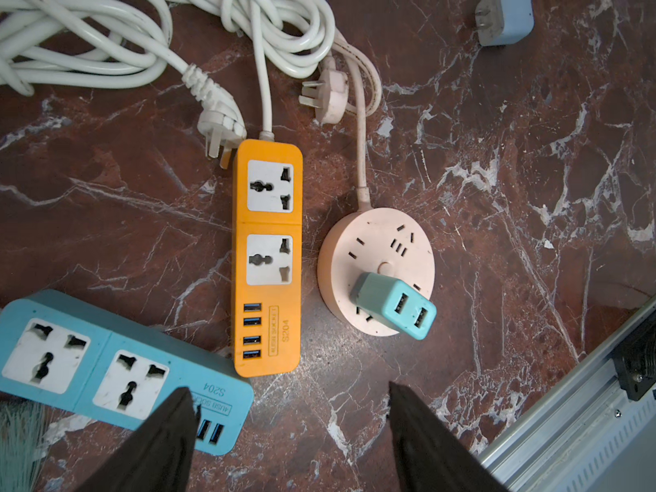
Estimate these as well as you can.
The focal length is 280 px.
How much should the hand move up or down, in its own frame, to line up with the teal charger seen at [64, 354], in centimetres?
4.0 centimetres down.

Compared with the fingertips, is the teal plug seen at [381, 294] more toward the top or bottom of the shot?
Top.

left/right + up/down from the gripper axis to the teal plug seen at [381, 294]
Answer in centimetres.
6.0 centimetres to the right, 2.2 centimetres down.

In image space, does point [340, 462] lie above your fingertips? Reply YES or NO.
NO.

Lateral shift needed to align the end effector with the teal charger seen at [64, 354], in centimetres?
13.5 centimetres to the left.

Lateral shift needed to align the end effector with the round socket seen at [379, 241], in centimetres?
7.3 centimetres to the right.

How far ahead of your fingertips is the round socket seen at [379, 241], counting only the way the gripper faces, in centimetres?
14.3 centimetres.

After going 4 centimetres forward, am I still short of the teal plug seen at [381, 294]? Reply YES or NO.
YES.

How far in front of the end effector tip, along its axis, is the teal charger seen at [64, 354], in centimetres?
5.6 centimetres.

